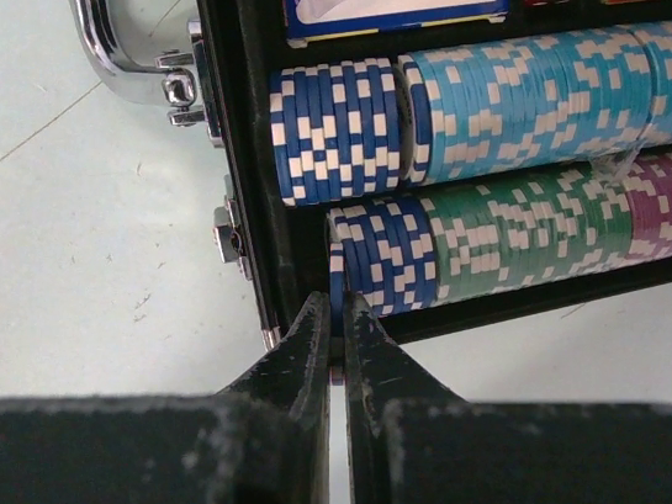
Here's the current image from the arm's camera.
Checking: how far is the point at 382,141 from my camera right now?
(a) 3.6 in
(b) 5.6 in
(b) 5.6 in

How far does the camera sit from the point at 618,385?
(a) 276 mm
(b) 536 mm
(a) 276 mm

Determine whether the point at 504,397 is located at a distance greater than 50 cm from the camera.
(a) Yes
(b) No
(b) No

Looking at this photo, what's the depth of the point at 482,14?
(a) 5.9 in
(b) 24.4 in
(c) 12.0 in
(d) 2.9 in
(a) 5.9 in

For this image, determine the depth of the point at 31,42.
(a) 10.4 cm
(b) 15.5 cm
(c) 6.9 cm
(b) 15.5 cm

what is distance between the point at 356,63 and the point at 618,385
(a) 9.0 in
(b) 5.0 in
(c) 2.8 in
(a) 9.0 in

